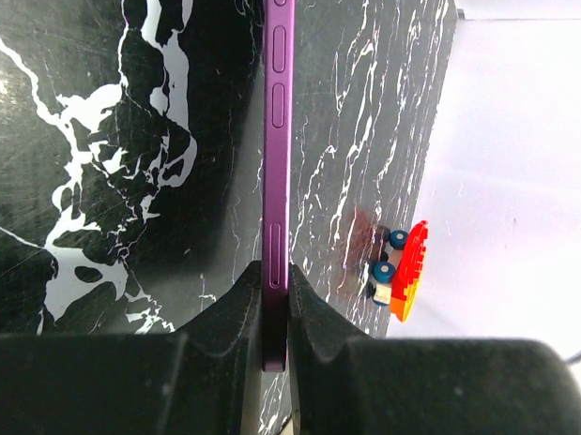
Distance between the point at (559,72) and the point at (191,292) please
In inches, please. Digits only.

25.5

What's the depth to the point at (435,202)? In inches, please. Digits only.

25.9

Report the depth difference of the point at (517,280) with respect to the point at (47,34). In inches, please. Digits only.

20.9

Estimate how far the point at (135,44) lies from the point at (435,202) in the physical scene. In inches, please. Digits only.

24.9

What distance separates the point at (135,44) from the camera? In inches, please. Digits only.

4.2

